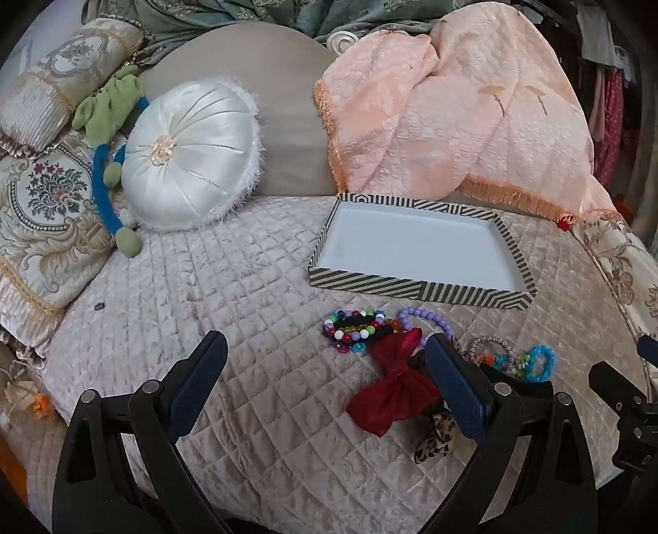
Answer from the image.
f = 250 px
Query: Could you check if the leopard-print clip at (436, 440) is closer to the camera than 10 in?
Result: yes
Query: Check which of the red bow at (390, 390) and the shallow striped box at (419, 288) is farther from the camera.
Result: I'd go with the shallow striped box.
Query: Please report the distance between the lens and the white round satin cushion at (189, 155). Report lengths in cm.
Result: About 42.9 cm from the camera.
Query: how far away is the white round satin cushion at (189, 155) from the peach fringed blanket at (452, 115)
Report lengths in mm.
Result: They're about 565 mm apart.
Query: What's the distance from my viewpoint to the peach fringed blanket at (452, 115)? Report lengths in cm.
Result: Approximately 42.5 cm.
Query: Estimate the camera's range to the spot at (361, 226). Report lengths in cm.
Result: The depth is 45.6 cm.
